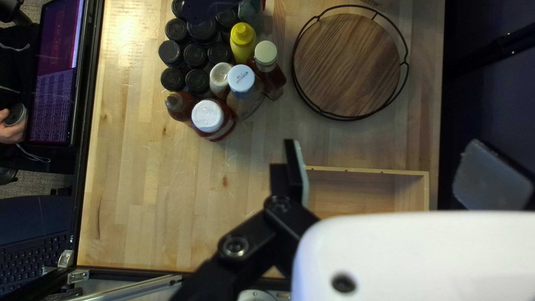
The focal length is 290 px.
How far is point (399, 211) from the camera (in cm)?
60.1
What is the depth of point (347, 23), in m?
0.630
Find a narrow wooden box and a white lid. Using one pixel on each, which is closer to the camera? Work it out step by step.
Narrow wooden box: at (350, 190), depth ≈ 62.7 cm
White lid: at (207, 113), depth ≈ 49.4 cm
Compare the depths: 49.4 < 62.7
Answer: white lid
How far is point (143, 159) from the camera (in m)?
0.641
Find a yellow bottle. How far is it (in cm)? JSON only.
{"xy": [242, 33], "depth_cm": 49.9}
